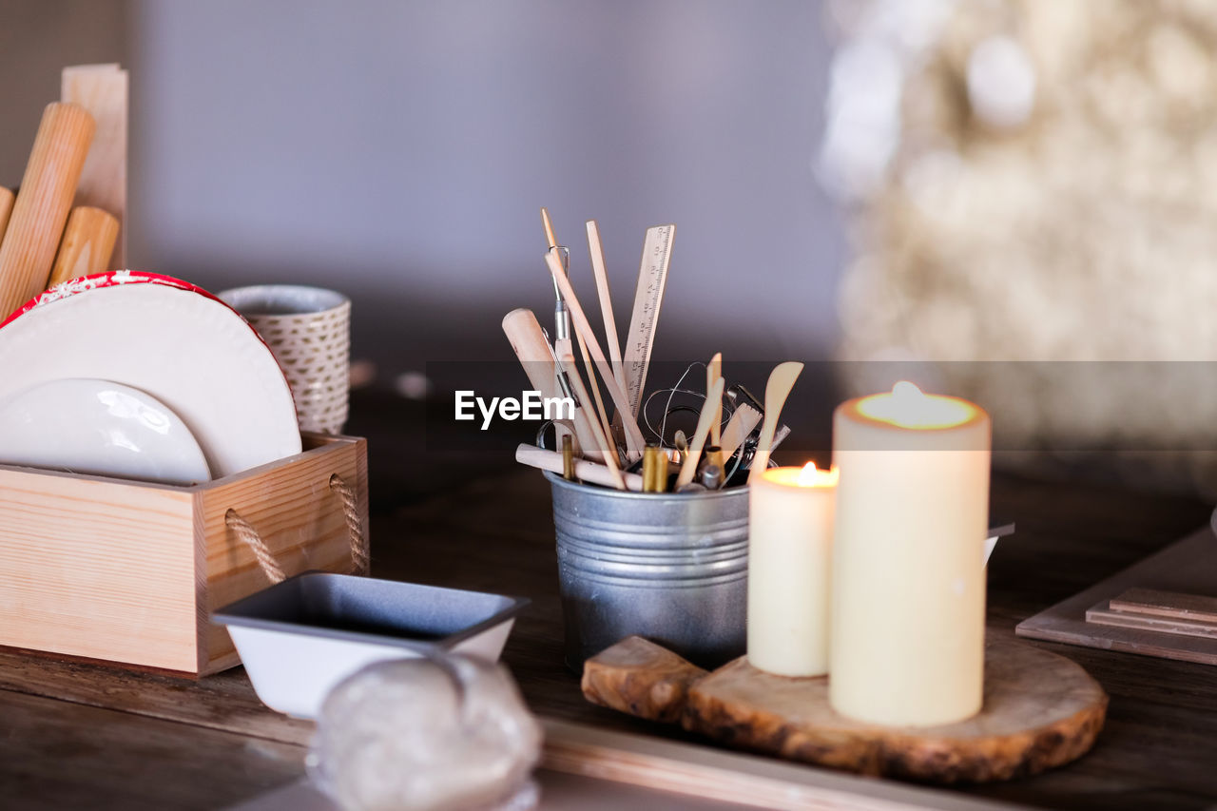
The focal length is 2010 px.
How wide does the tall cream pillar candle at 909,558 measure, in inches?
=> 3
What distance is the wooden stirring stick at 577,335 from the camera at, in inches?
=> 48
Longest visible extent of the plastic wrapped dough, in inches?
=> 4
